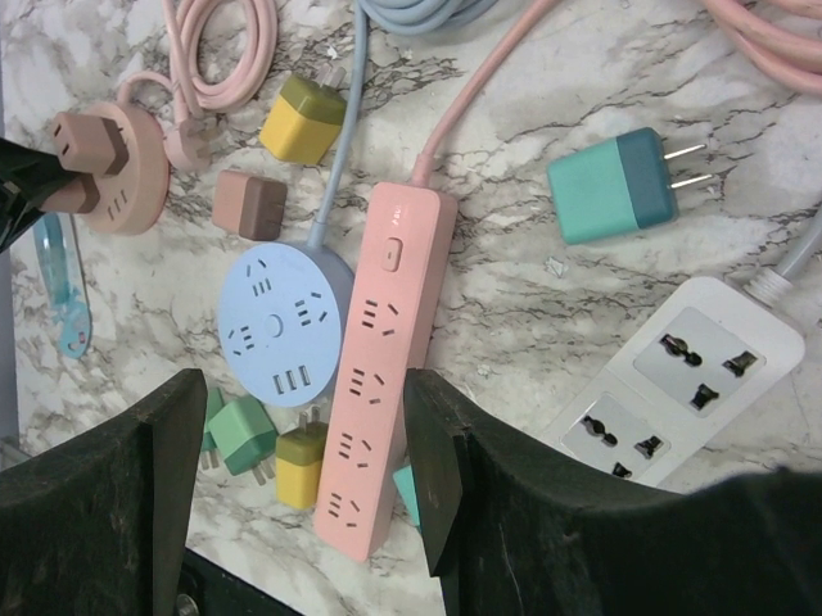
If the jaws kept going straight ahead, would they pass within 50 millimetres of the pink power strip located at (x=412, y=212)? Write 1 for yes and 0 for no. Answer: 0
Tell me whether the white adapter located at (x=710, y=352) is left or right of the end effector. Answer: right
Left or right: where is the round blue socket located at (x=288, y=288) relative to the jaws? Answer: left
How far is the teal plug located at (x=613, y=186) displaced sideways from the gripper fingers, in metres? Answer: right by 0.129 metres
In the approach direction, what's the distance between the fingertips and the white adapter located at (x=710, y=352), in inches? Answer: 1.8 inches
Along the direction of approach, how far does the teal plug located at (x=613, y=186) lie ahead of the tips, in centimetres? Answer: 11.1 centimetres
